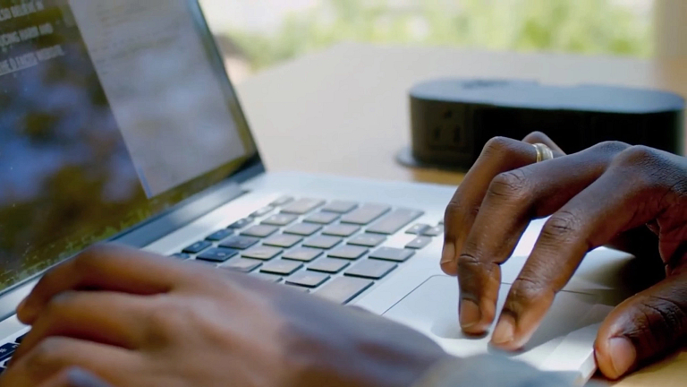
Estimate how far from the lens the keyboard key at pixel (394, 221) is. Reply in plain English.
The camera sees the keyboard key at pixel (394, 221) at a depth of 639 millimetres.
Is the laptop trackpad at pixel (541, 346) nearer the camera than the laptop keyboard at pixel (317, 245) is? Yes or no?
Yes
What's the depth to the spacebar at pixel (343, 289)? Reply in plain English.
In camera coordinates, the spacebar at pixel (343, 289) has a depth of 564 millimetres.
